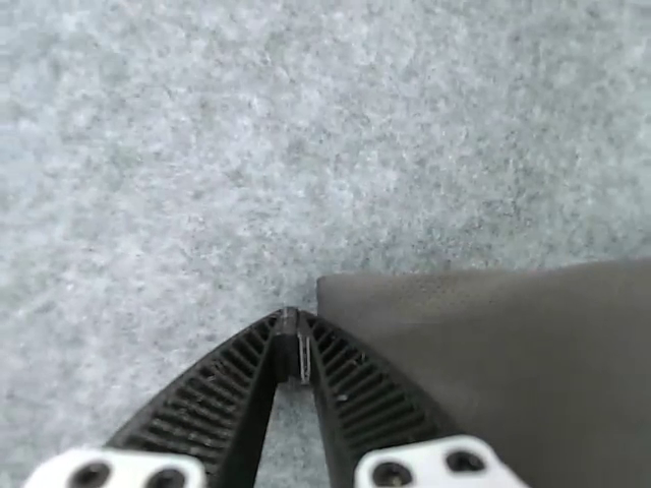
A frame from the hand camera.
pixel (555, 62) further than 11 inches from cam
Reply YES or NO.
NO
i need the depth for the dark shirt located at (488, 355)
It's about 0.117 metres away.
